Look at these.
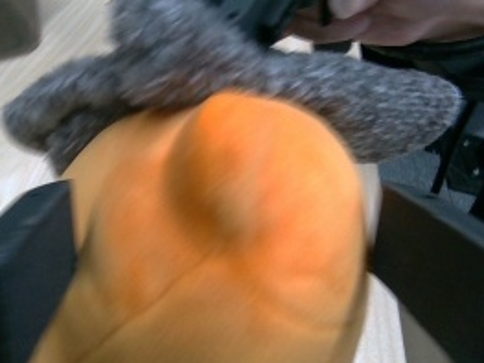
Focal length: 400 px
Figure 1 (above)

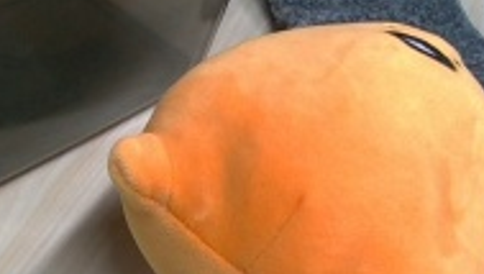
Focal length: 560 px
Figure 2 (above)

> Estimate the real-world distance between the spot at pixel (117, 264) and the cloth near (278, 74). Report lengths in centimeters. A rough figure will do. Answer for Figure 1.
7 cm.
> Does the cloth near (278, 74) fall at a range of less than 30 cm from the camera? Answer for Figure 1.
Yes.
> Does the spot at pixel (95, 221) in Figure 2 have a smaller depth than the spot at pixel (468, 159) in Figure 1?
Yes.
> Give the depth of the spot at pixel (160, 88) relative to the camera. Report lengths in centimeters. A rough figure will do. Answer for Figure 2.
29 cm.
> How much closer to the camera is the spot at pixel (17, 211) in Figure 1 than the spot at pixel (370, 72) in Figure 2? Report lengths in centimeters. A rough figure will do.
10 cm.
